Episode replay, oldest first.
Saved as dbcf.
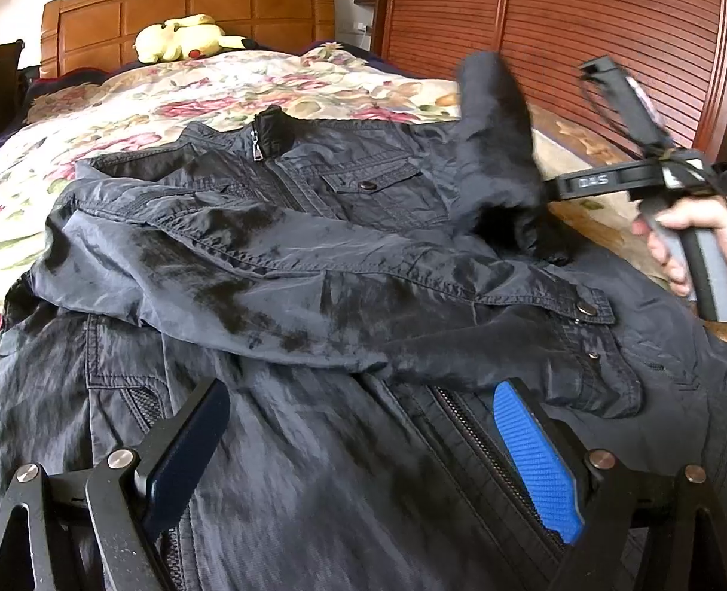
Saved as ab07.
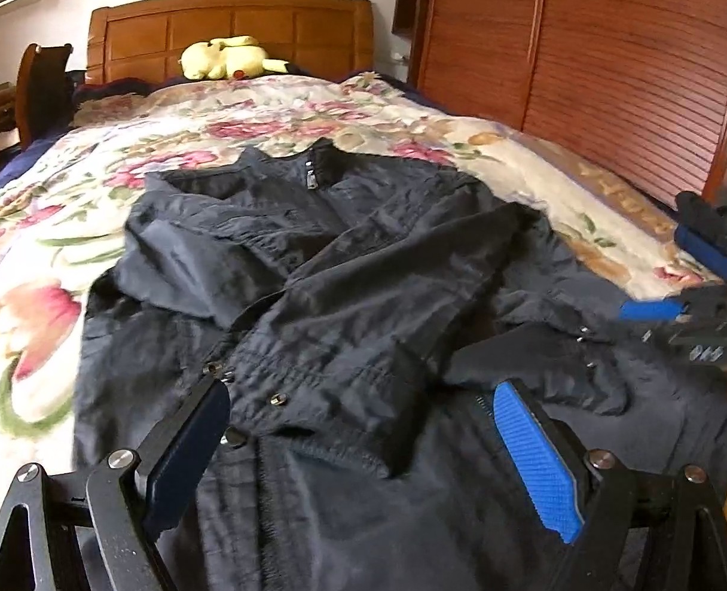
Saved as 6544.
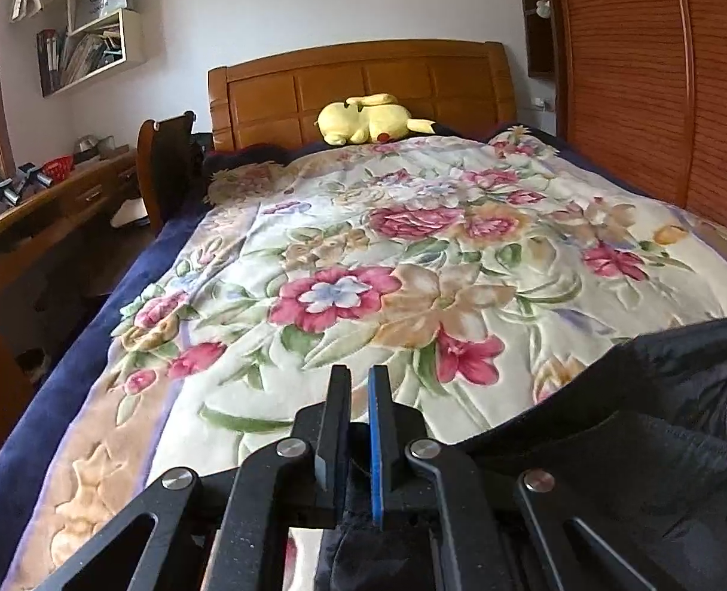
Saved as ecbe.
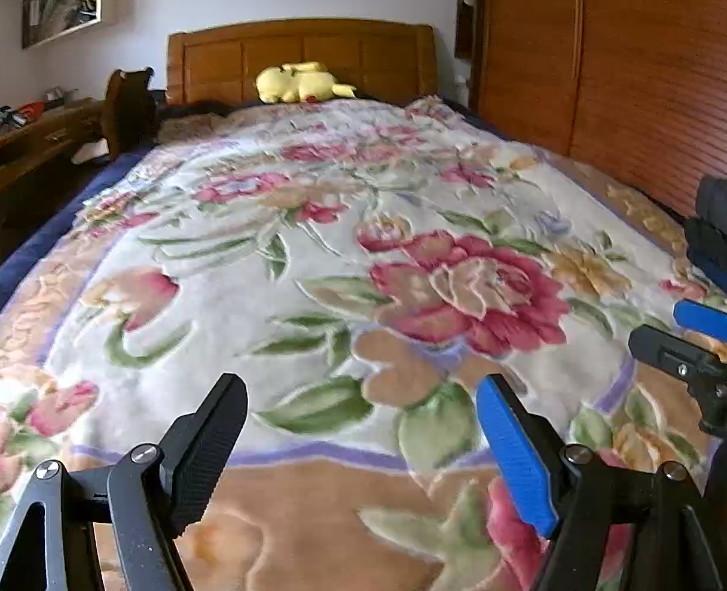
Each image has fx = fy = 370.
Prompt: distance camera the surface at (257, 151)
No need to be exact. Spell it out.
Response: nine hundred fifty-one millimetres

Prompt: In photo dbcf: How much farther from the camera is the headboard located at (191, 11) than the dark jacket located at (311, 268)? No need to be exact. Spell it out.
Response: eight hundred forty-three millimetres

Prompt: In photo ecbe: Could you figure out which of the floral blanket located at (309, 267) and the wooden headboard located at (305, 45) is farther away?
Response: the wooden headboard

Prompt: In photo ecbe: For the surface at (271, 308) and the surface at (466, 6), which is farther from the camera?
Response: the surface at (466, 6)

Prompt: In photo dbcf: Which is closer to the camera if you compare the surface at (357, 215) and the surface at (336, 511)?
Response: the surface at (336, 511)

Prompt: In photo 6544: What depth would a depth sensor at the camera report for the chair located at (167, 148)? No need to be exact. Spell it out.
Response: nine hundred thirty-four millimetres

